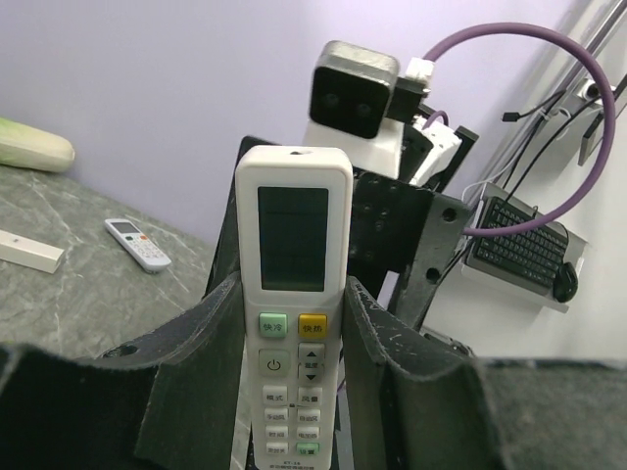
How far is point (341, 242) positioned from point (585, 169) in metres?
1.004

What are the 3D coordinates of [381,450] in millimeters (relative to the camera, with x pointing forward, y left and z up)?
(70, -13, -39)

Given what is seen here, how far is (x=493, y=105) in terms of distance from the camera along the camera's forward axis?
0.794 m

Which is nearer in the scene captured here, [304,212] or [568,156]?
[304,212]

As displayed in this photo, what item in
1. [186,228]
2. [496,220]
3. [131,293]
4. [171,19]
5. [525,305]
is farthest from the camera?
[525,305]

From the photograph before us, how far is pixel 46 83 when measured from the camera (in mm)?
716

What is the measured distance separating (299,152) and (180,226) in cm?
76.4

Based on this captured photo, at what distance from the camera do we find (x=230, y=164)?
2.574 ft

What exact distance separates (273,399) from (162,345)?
0.082 metres

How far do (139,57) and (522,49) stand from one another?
747mm

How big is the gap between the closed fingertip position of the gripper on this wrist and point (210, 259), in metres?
0.629

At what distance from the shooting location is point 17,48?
2.272 feet

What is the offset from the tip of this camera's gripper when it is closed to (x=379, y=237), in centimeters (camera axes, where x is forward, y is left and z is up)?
(6.7, -4.4, 1.8)

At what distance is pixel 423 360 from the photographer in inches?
3.00

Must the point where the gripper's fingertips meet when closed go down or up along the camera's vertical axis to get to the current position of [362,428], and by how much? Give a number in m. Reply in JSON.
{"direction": "down", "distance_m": 0.027}

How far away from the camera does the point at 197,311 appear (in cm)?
10.3

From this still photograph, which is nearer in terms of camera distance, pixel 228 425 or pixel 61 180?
pixel 228 425

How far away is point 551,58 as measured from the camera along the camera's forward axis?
0.773 metres

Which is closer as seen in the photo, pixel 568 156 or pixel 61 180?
pixel 61 180

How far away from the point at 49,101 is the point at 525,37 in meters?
0.940

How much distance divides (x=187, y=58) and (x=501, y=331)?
39.51 inches

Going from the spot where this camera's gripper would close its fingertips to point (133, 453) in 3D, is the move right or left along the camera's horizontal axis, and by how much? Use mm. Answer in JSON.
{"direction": "left", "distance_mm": 21}

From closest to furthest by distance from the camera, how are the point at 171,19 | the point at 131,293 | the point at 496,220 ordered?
1. the point at 131,293
2. the point at 171,19
3. the point at 496,220

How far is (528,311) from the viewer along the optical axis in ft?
3.340

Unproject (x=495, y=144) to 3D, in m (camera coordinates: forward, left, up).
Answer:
(0.822, -0.395, 0.201)

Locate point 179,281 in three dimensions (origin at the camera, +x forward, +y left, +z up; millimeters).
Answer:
(636, 220, -73)

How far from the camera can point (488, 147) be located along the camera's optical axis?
2.705 ft
